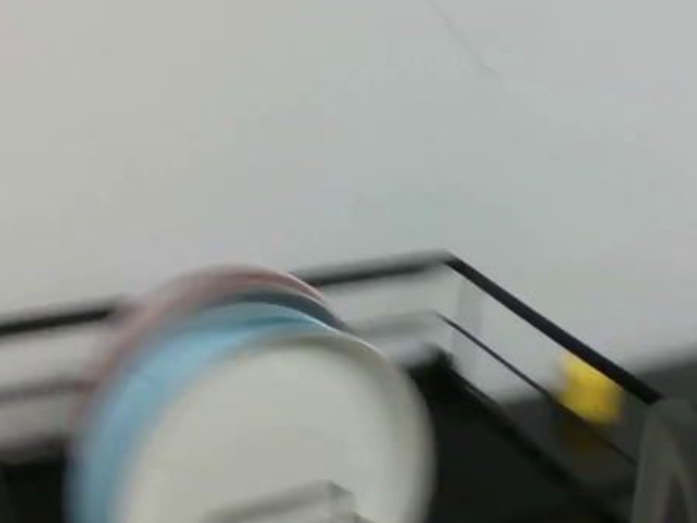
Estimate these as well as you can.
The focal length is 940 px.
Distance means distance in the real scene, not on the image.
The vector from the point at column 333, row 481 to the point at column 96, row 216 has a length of 240 mm.
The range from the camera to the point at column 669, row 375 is 947 mm.
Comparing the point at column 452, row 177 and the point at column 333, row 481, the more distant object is the point at column 452, row 177.
